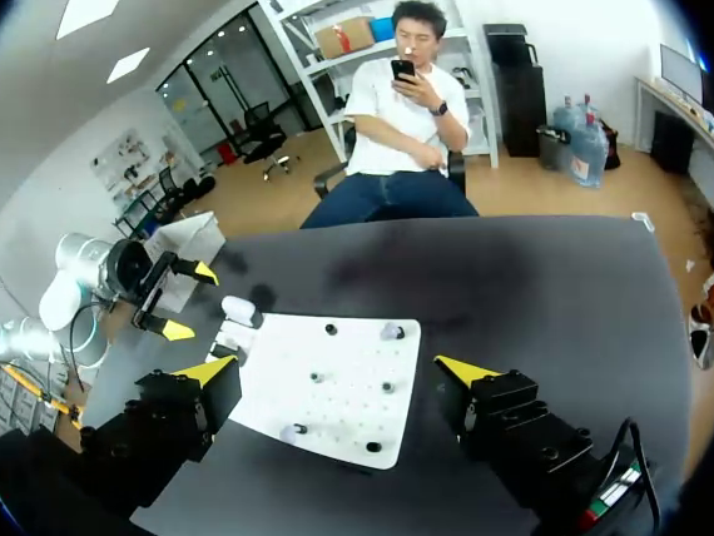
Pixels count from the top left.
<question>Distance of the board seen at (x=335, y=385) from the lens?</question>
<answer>26.1 centimetres.</answer>
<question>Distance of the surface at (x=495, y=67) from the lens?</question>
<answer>124.2 centimetres.</answer>
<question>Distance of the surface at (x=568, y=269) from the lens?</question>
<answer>24.9 centimetres.</answer>
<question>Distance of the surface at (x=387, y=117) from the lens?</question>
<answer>89.4 centimetres.</answer>
